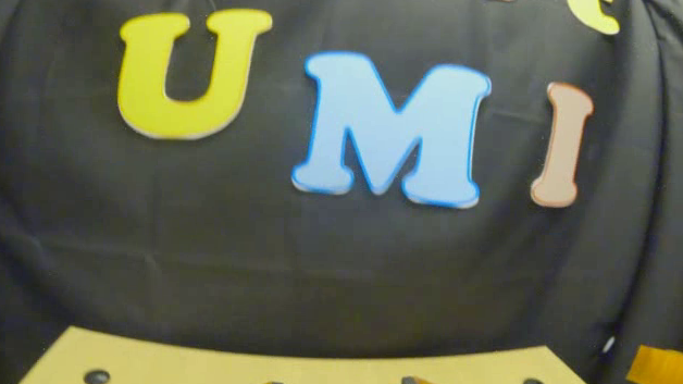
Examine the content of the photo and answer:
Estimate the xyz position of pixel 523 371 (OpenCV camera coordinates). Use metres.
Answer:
(0.441, 0.467, 0.640)

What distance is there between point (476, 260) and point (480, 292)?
84 mm

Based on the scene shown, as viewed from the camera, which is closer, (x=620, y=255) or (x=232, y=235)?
(x=232, y=235)

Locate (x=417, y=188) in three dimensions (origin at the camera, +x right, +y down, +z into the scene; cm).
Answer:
(13.5, -0.8, 61.2)

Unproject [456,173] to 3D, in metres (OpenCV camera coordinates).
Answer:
(0.213, -0.043, 0.625)

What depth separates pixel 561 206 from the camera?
0.67 metres

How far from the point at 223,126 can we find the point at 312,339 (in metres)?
0.47

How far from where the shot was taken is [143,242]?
522 millimetres

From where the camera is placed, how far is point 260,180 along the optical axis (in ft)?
1.85

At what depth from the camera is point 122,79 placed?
1.637 ft

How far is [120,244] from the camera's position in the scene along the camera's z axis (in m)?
0.51

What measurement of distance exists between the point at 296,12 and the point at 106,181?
1.540ft

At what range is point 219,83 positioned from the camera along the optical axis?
0.54 meters

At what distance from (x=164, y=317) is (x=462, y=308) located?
1.963 feet

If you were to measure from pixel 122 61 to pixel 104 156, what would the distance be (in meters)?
0.20

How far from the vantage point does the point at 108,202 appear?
50.3 centimetres

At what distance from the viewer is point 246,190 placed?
1.838ft

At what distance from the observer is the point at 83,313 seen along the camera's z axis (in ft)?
1.63

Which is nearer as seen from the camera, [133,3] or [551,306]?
[133,3]

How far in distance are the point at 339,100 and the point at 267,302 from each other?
16.53 inches
